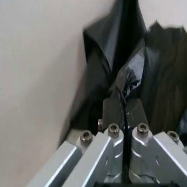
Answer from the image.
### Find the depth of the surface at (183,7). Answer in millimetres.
approx. 402 millimetres

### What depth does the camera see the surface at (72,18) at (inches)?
approx. 13.2 inches

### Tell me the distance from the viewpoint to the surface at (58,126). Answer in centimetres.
approx. 45.8 centimetres

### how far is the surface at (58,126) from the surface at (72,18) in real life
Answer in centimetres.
approx. 25.9 centimetres

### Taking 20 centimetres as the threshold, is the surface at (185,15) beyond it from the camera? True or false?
true

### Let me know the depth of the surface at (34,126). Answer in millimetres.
approx. 433 millimetres

